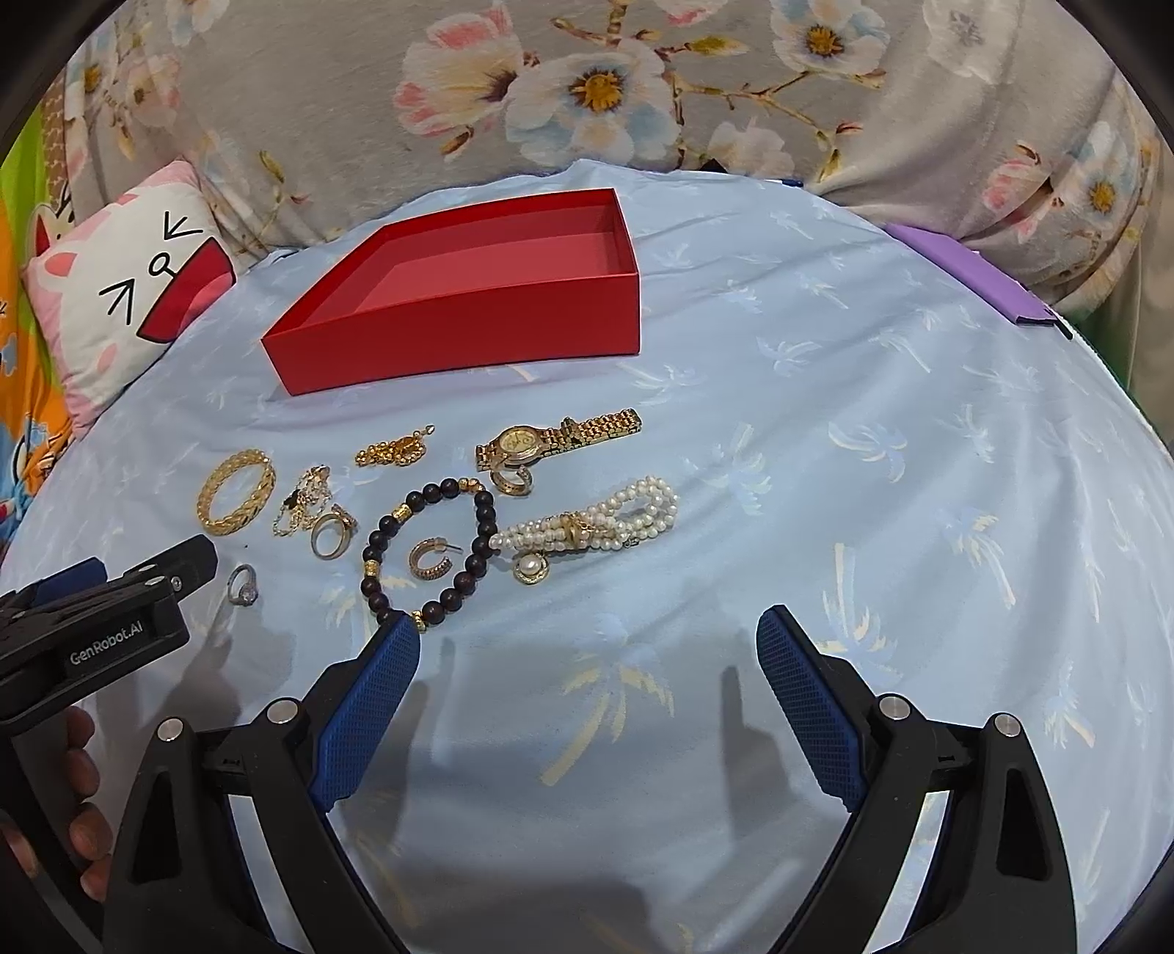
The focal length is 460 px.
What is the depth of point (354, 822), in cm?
9.9
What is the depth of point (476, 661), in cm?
13.9
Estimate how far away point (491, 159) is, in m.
0.488
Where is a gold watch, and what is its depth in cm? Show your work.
Pixel: (519, 445)
Endpoints: (476, 453), (640, 426)
Size in pixels = sqrt((640 - 476)^2 + (453 - 426)^2) = 166 px
Actual size ≈ 7.6 cm
Depth = focal length * actual size / size in pixels = 460 * 7.6 / 166 = 21.1 cm
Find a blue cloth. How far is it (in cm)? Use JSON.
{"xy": [952, 494], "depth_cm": 16.5}
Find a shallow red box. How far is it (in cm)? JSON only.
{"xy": [556, 263], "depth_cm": 35.3}
